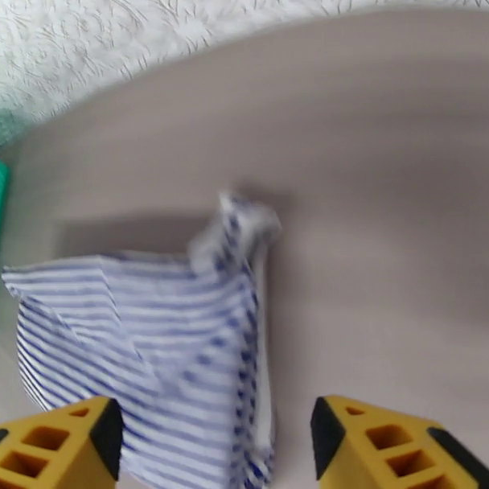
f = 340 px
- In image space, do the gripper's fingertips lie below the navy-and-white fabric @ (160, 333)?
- yes
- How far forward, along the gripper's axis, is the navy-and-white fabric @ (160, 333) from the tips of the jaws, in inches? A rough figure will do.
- 4 inches
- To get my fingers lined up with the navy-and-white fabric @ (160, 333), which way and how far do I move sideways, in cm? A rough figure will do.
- 4 centimeters left
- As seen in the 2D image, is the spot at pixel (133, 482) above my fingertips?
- no
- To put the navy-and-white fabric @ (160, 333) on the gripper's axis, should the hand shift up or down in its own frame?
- down
